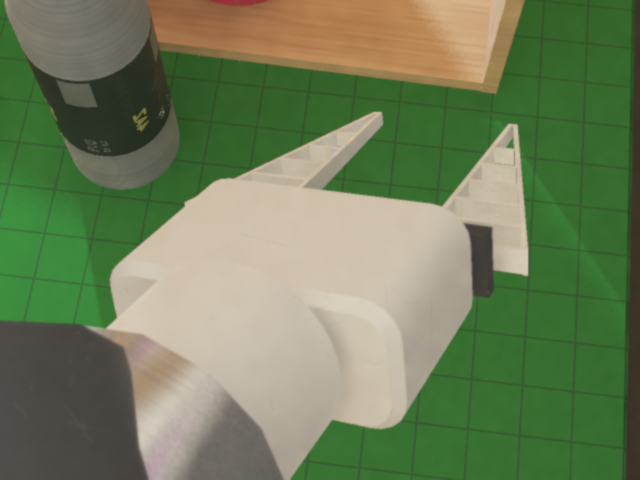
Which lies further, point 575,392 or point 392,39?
point 392,39

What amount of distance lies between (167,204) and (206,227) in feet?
0.89

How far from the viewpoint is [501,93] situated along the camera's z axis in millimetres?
620

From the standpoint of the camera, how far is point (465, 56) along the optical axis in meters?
0.62

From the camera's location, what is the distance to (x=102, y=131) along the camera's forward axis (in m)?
0.53

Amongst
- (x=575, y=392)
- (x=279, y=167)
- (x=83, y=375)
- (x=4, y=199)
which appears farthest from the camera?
(x=4, y=199)

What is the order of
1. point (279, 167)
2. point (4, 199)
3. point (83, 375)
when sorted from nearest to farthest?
point (83, 375), point (279, 167), point (4, 199)

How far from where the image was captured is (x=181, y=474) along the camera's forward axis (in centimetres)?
22.5

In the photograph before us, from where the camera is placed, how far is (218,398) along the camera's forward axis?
241mm

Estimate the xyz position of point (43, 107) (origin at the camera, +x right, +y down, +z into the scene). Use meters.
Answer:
(-0.154, -0.074, 0.615)

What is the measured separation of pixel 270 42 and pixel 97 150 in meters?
0.13

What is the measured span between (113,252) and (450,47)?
0.22 metres

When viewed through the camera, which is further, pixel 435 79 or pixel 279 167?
pixel 435 79

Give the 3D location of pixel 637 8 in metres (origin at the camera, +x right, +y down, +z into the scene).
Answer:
(0.398, -0.290, 1.386)

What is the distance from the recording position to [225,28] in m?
0.62

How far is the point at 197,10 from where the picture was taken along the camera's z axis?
62.9cm

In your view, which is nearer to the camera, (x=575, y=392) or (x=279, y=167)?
(x=279, y=167)

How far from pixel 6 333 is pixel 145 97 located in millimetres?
337

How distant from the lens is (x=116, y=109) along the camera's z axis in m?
0.52

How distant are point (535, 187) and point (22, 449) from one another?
444 mm

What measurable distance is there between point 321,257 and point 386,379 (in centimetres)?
3.9

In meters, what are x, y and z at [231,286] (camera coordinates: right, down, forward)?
(-0.022, 0.012, 0.278)

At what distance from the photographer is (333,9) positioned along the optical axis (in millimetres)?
630
